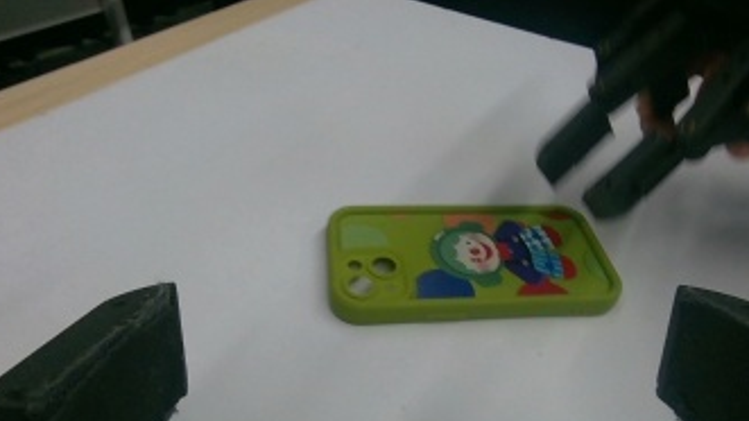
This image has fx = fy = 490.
Query: Work out how long the green case @ (428, 263) is.
A) 152 millimeters B) 77 millimeters
Result: A) 152 millimeters
Query: I want to know how far the green case @ (428, 263) is from the camera.
A) 256 millimeters B) 175 millimeters
Result: A) 256 millimeters
